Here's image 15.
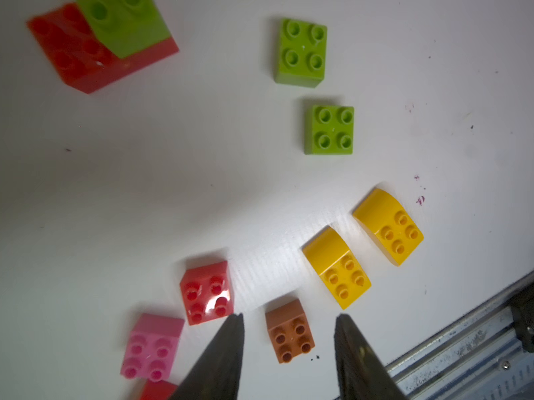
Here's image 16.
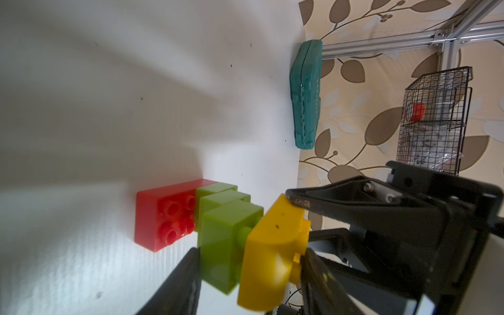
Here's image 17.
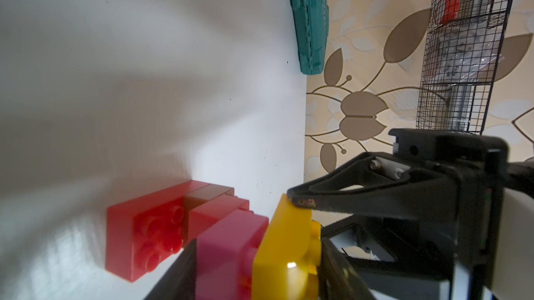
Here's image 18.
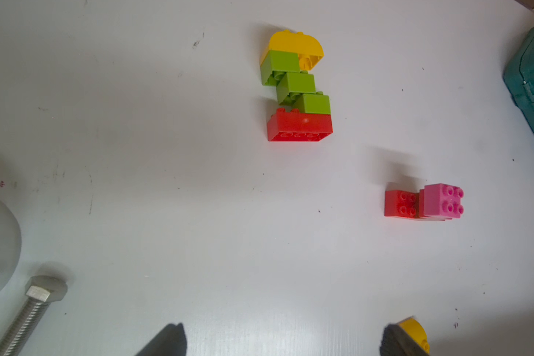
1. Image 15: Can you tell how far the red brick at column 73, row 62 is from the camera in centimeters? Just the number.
12.3
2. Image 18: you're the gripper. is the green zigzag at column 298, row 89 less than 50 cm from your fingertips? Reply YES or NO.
YES
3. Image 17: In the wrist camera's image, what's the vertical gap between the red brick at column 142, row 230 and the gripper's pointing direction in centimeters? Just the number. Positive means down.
-0.4
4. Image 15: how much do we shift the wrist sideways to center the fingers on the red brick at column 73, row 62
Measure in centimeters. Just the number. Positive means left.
11.9
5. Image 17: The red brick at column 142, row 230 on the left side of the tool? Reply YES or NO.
YES
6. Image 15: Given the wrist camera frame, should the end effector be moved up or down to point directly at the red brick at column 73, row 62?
up
